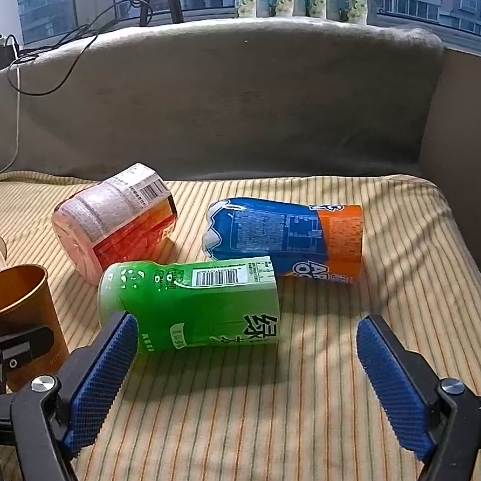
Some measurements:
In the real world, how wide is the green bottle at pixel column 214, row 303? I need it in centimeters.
Around 5.4 cm, I'd say.
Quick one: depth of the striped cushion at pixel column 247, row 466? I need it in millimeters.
I'd say 156 mm.
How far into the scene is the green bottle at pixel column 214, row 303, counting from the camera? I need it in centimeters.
It's 19.7 cm away.
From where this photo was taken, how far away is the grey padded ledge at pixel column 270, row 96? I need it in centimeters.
Roughly 39.8 cm from the viewpoint.
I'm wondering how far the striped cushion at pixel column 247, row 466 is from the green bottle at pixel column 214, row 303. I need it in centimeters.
About 10.3 cm.
